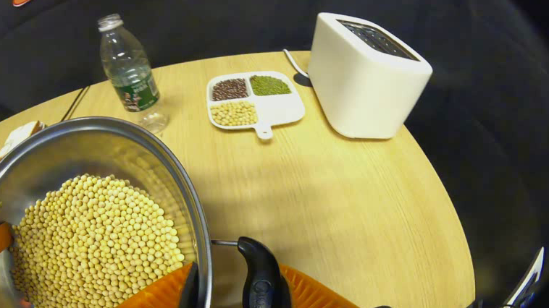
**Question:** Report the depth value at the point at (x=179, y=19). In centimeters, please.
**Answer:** 42.2

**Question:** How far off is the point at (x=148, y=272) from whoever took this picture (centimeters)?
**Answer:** 14.9

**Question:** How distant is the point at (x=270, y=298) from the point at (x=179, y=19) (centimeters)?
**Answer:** 59.1

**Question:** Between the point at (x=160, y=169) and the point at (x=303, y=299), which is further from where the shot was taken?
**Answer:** point at (x=160, y=169)

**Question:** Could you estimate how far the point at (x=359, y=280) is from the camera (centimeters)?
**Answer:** 20.2

